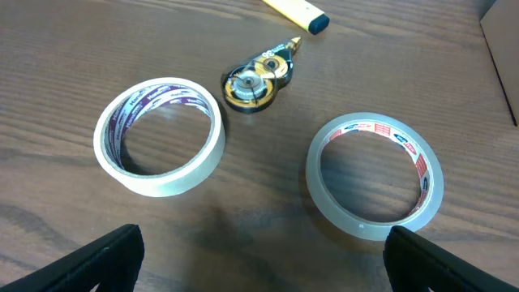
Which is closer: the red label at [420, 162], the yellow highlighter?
the red label
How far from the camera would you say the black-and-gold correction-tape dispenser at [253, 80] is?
0.220m
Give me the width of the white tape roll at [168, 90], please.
0.088m
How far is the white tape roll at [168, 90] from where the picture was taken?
0.213m
